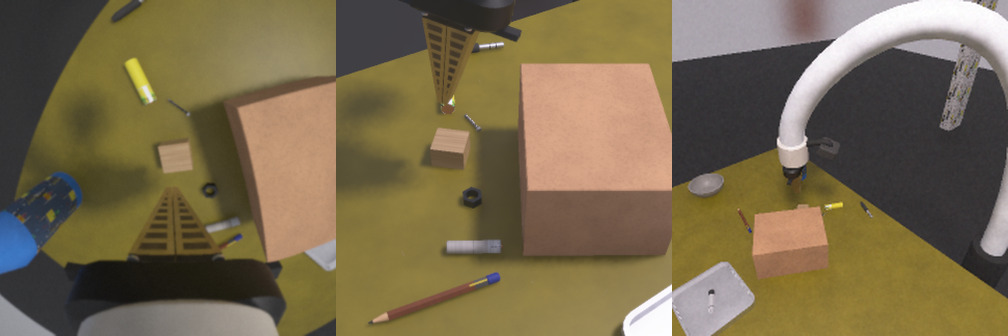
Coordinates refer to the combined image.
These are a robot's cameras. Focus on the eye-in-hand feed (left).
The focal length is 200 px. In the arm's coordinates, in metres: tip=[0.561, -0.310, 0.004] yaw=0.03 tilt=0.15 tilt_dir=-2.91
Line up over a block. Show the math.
Block: pixel (176, 155)
Spot straight below the gripper: (178, 167)
Gap right in the image ≈ -0.004 m
Gap up in the image ≈ 0.013 m
Image right, in the arm's axes = (cos(yaw), sin(yaw)) = (cos(0.03), sin(0.03)) = (1.000, 0.030)
Image up, in the arm's axes = (-sin(yaw), cos(yaw)) = (-0.030, 1.000)
Move = gap right · image right + gap up · image up = -0.004 · (1.000, 0.030) + 0.013 · (-0.030, 1.000) = (-0.004, 0.013) m
Goal = tip + move = (0.561, -0.310) + (-0.004, 0.013) = (0.557, -0.297) m
Length of the move = √((-0.004)² + 0.013²) = 0.014 m
Already lined up (within 0.02 m)? 0.014 < 0.02, so yes
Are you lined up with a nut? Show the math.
Nut: pixel (210, 193)
Spot straight below the gripper: (178, 167)
Gap right in the image ≈ 0.037 m
Gap up in the image ≈ -0.039 m
Image right, in the arm's axes = (cos(yaw), sin(yaw)) = (cos(0.03), sin(0.03)) = (1.000, 0.030)
Image up, in the arm's axes = (-sin(yaw), cos(yaw)) = (-0.030, 1.000)
Move = gap right · image right + gap up · image up = 0.037 · (1.000, 0.030) + (-0.039) · (-0.030, 1.000) = (0.038, -0.038) m
Goal = tip + move = (0.561, -0.310) + (0.038, -0.038) = (0.599, -0.348) m
Length of the move = √(0.038² + (-0.038)²) = 0.054 m
Lined up (within 0.02 m)? 0.054 ≥ 0.02, so no
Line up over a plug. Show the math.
Plug: pixel (126, 9)
Spot straight below the gripper: (178, 167)
Gap right in the image ≈ -0.057 m
Gap up in the image ≈ 0.170 m
Image right, in the arm's axes = (cos(yaw), sin(yaw)) = (cos(0.03), sin(0.03)) = (1.000, 0.030)
Image up, in the arm's axes = (-sin(yaw), cos(yaw)) = (-0.030, 1.000)
Move = gap right · image right + gap up · image up = -0.057 · (1.000, 0.030) + 0.170 · (-0.030, 1.000) = (-0.062, 0.168) m
Goal = tip + move = (0.561, -0.310) + (-0.062, 0.168) = (0.499, -0.142) m
Length of the move = √((-0.062)² + 0.168²) = 0.179 m
Already lined up (within 0.02 m)? 0.179 ≥ 0.02, so no
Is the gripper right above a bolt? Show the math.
Bolt: pixel (179, 107)
Spot straight below the gripper: (178, 167)
Gap right in the image ≈ -0.002 m
Gap up in the image ≈ 0.059 m
Image right, in the arm's axes = (cos(yaw), sin(yaw)) = (cos(0.03), sin(0.03)) = (1.000, 0.030)
Image up, in the arm's axes = (-sin(yaw), cos(yaw)) = (-0.030, 1.000)
Move = gap right · image right + gap up · image up = -0.002 · (1.000, 0.030) + 0.059 · (-0.030, 1.000) = (-0.004, 0.059) m
Goal = tip + move = (0.561, -0.310) + (-0.004, 0.059) = (0.557, -0.251) m
Length of the move = √((-0.004)² + 0.059²) = 0.059 m
Lined up (within 0.02 m)? 0.059 ≥ 0.02, so no
